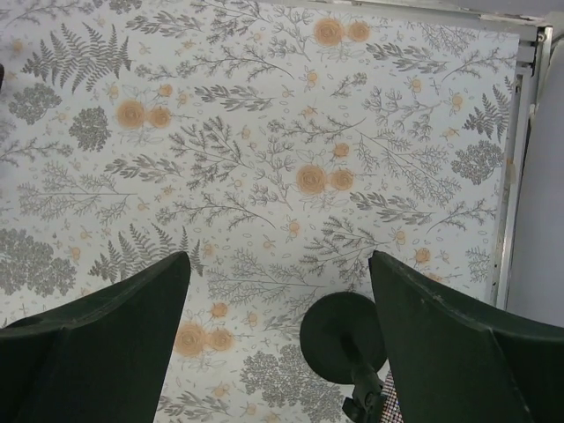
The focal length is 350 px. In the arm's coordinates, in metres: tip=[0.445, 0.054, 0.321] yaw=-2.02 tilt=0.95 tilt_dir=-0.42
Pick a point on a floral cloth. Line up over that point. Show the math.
Floral cloth: pixel (273, 141)
Where the gripper would land: (293, 247)
Error right in the picture ≈ -0.026 m
Error up in the picture ≈ 0.141 m
Picture right, in the arm's axes = (cos(yaw), sin(yaw)) = (cos(-2.02), sin(-2.02)) = (-0.434, -0.901)
Picture up, in the arm's axes = (-sin(yaw), cos(yaw)) = (0.901, -0.434)
Move = error right × picture right + error up × picture up = -0.026 × (-0.434, -0.901) + 0.141 × (0.901, -0.434) = (0.138, -0.038) m
Goal = tip + move = (0.445, 0.054) + (0.138, -0.038) = (0.583, 0.016) m
Length of the move = √(0.138² + (-0.038)²) = 0.143 m
Lined up to begin with (within 0.02 m)? 0.143 ≥ 0.02, so no
